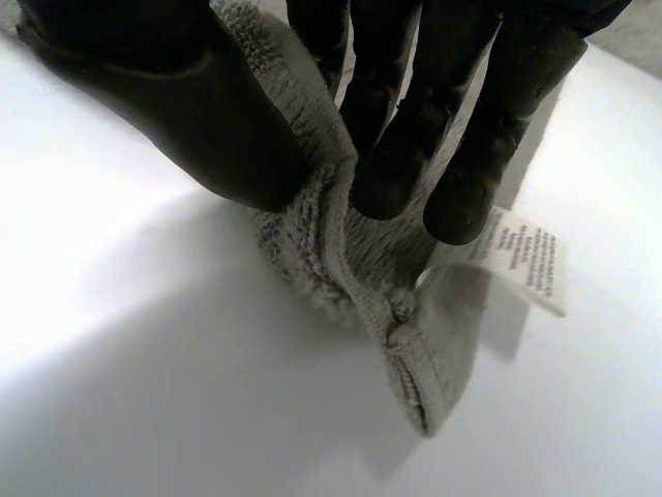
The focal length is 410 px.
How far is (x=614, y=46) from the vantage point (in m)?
0.546

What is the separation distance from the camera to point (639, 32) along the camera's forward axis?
525 millimetres
